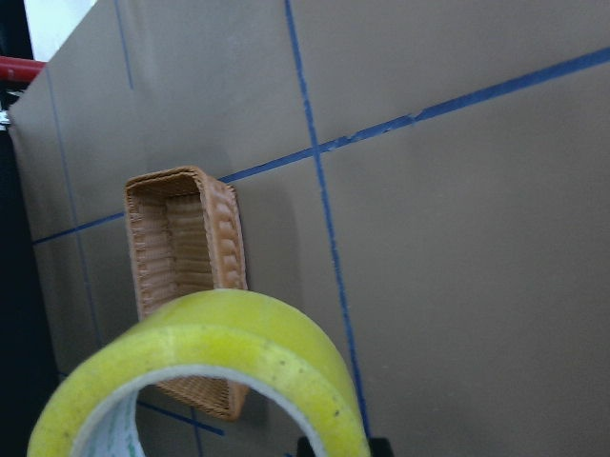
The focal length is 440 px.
**Question:** More than 1000 millimeters between the camera and point (367, 424)?
**Answer:** No.

**Question:** Checking: how far is point (367, 424) from point (299, 132), in mm? A rough figure will do. Just the number.
**Answer:** 345

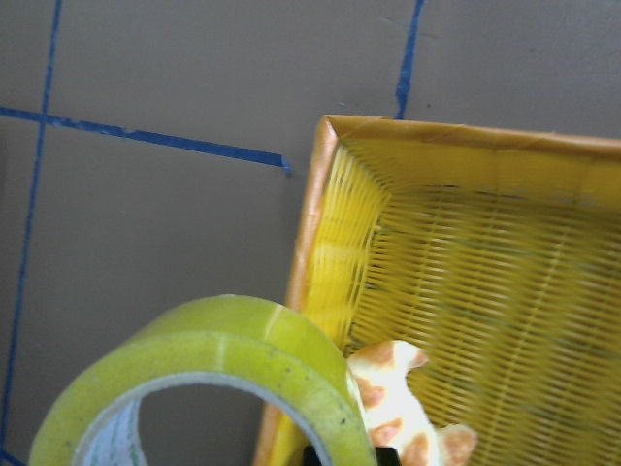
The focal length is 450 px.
**Question:** More than 400 millimeters between the camera and point (539, 140)?
**Answer:** No.

**Question:** Checking: how far is point (512, 366) from point (539, 140), in mm? A rough figure will do. Just the number.
**Answer:** 148

